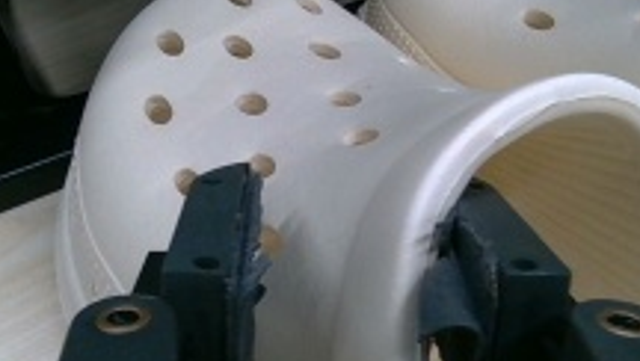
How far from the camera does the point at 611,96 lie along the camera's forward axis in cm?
9.7

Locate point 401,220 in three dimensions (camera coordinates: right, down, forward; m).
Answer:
(0.011, 0.005, 0.087)

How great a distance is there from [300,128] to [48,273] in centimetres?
10.5

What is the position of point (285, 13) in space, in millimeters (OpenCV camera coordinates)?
(-9, -44, 171)

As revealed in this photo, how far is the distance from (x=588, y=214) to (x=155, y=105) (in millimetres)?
96

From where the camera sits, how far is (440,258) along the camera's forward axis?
0.286 ft

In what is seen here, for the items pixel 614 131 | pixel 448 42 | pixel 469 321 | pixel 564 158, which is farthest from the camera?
pixel 448 42

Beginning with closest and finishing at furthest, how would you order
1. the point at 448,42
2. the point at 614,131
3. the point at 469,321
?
the point at 469,321
the point at 614,131
the point at 448,42

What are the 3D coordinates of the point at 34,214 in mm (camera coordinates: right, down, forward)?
(-94, 11, 205)

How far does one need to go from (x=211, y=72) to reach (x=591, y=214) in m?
0.089

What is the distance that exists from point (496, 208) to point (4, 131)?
0.557 ft

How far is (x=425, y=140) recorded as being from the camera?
94mm

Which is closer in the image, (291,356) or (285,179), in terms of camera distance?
(291,356)

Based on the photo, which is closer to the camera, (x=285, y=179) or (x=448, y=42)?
(x=285, y=179)

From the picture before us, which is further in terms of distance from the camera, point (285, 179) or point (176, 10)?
point (176, 10)

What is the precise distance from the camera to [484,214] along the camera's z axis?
0.088m

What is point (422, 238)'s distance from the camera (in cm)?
8.6

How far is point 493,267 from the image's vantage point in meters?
0.076

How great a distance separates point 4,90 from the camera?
0.705ft

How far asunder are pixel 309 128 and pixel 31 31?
0.194 m

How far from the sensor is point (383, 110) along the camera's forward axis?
128mm

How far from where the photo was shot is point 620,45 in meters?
0.158

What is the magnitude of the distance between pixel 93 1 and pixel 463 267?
0.827 feet
